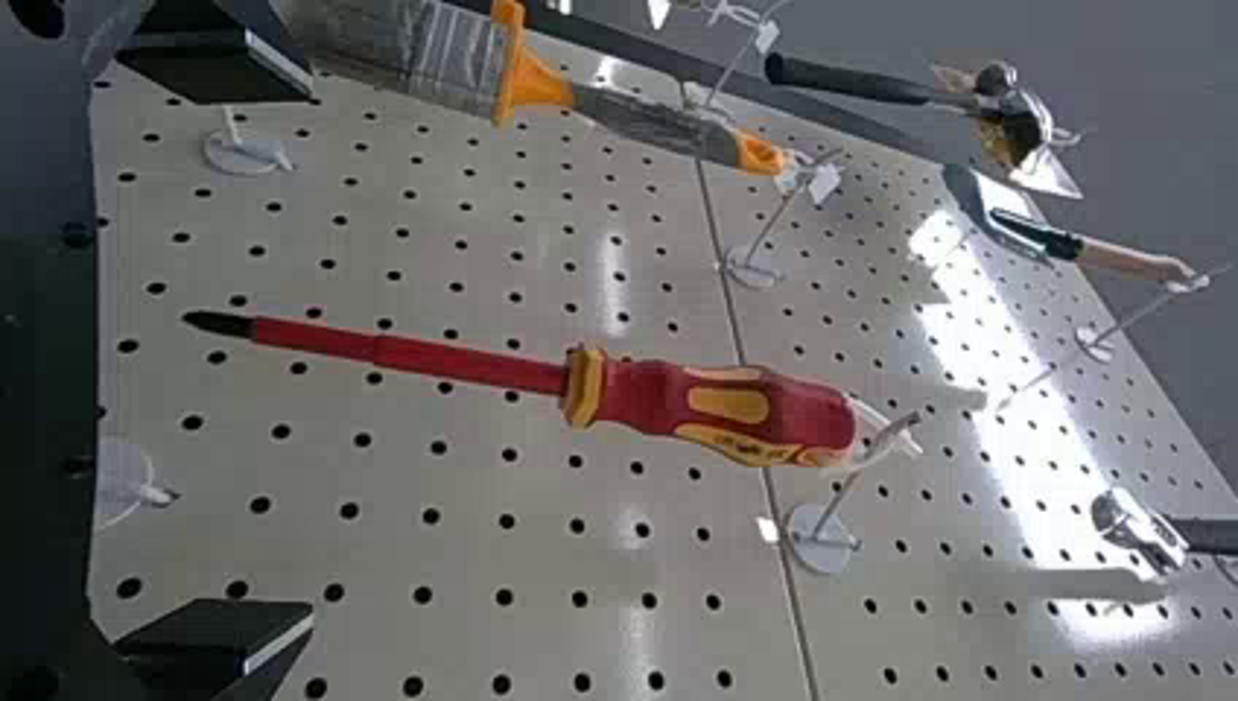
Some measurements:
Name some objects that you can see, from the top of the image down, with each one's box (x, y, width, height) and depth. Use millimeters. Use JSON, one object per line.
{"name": "white pegboard hook", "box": [683, 82, 53, 44], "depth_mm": 514}
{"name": "white pegboard hook", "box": [204, 105, 91, 70], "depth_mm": 305}
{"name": "white pegboard hook", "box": [724, 149, 120, 140], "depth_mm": 331}
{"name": "white pegboard hook", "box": [996, 263, 239, 152], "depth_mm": 516}
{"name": "red and yellow screwdriver", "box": [184, 313, 733, 157], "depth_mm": 197}
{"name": "white pegboard hook", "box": [93, 435, 88, 97], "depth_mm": 206}

